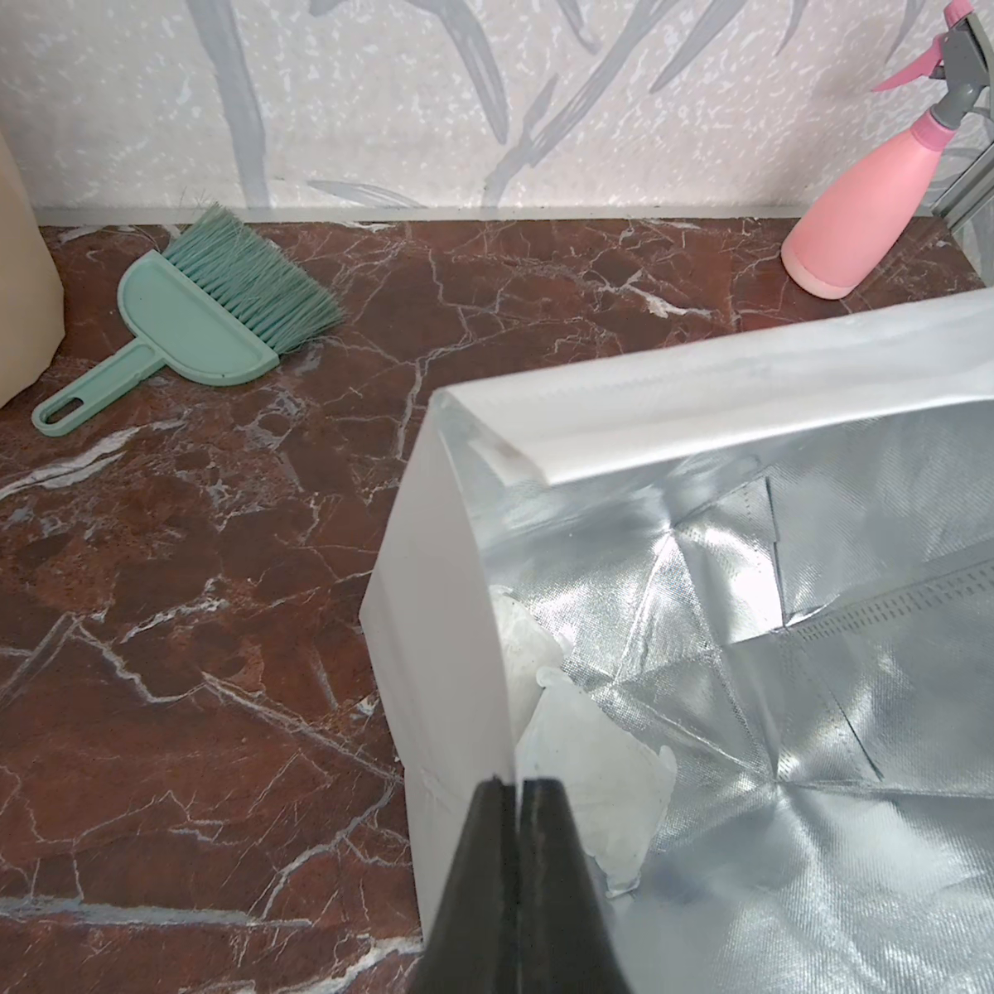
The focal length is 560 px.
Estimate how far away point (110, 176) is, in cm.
42.2
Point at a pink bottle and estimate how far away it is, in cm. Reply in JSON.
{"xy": [841, 239], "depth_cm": 51.9}
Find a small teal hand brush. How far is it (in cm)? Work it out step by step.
Location: (222, 305)
Edges: (43, 432), (284, 257)
Span in the image = sqrt((284 - 43)^2 + (432 - 257)^2) = 298 px
True span: about 19.1 cm
Depth = focal length * true span / span in the image = 560 * 19.1 / 298 = 35.9 cm
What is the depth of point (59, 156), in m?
0.401
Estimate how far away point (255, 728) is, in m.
0.307
